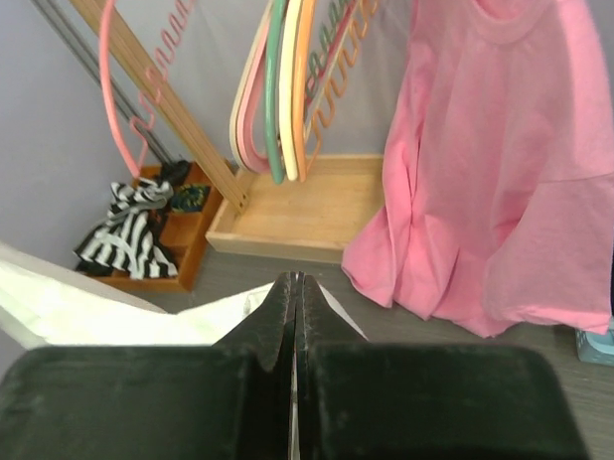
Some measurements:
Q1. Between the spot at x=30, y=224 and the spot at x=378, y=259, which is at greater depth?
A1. spot at x=30, y=224

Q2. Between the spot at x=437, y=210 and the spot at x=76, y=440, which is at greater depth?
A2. spot at x=437, y=210

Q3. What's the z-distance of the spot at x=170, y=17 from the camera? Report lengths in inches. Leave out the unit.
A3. 28.3

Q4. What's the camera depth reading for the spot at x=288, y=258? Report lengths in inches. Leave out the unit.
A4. 30.6

